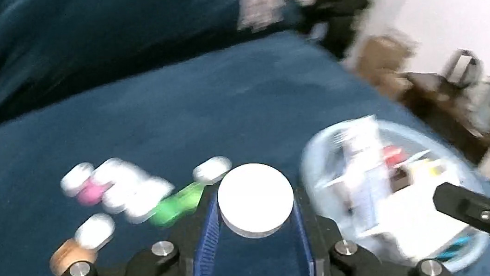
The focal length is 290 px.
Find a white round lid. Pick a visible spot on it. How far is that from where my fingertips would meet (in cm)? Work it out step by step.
Where the fingertips would meet: pixel (257, 197), depth ~ 13.1 cm
White round lid: pixel (255, 195), depth ~ 11.3 cm
Forward = object depth - fingertip depth = 11.3 - 13.1 = -1.8 cm
Right of the fingertips ~ -0.1 cm
Down from the fingertips ~ -0.5 cm
Straight-line distance = sqrt(forward**2 + right**2 + down**2) = sqrt((-1.8)**2 + (-0.1)**2 + (-0.5)**2) = 1.9 cm
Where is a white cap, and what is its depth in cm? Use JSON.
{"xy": [98, 227], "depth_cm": 24.6}
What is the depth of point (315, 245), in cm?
8.2
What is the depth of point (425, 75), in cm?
132.2
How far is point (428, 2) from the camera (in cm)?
141.1
